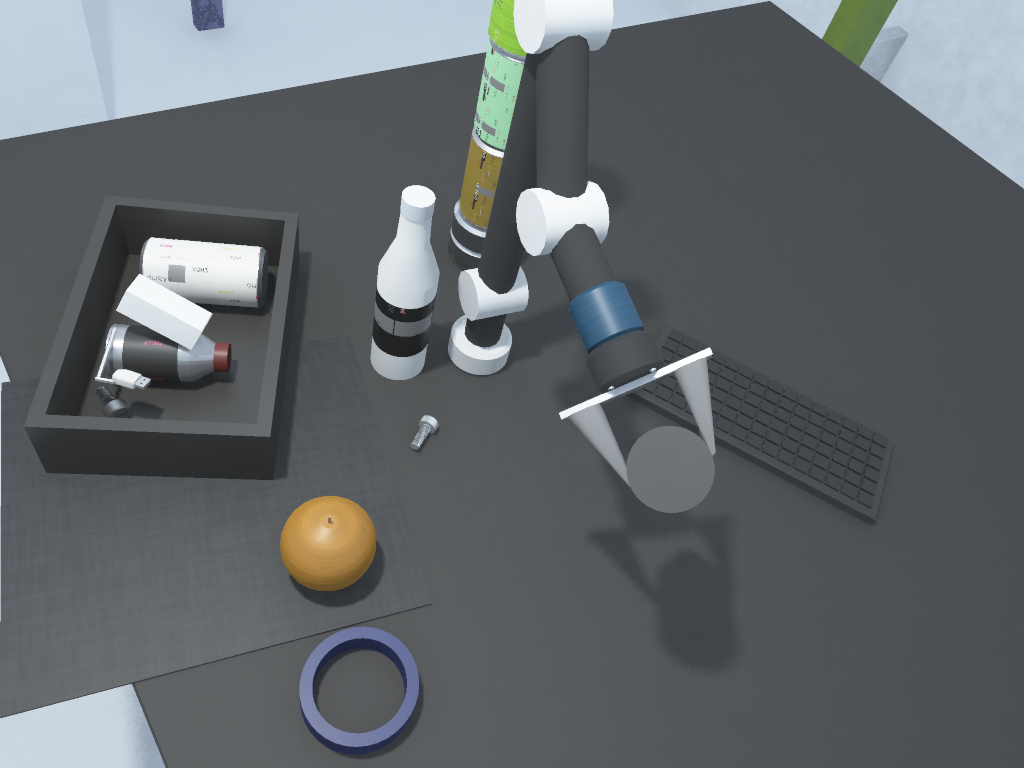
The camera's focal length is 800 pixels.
When you look at this photo, can you tell me which of the two, the hex key at pixel [105, 359] or the surface at [322, 44], is positioned farther away from the camera that took it?
Options: the surface at [322, 44] | the hex key at pixel [105, 359]
the surface at [322, 44]
Find the depth of the surface at [220, 363].
Options: 0.801 m | 0.401 m
0.801 m
Please compare the bolt at pixel [425, 428] and the surface at [249, 106] and say which is nearer to the camera.
Options: the bolt at pixel [425, 428] | the surface at [249, 106]
the bolt at pixel [425, 428]
depth of the bottle at pixel [406, 291]
Options: 2.928 m | 0.397 m | 1.504 m | 0.772 m
0.772 m
Estimate how far from the lens the surface at [304, 570] is.
Options: 0.067 m | 0.144 m | 0.311 m | 0.669 m
0.669 m
